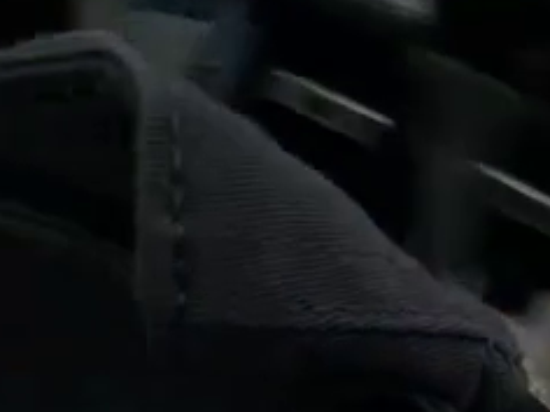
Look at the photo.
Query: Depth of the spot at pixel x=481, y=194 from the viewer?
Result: 0.195 m
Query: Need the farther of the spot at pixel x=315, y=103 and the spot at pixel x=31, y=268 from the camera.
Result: the spot at pixel x=315, y=103
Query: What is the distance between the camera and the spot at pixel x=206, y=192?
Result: 0.096 m
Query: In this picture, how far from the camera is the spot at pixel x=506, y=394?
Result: 0.088 m
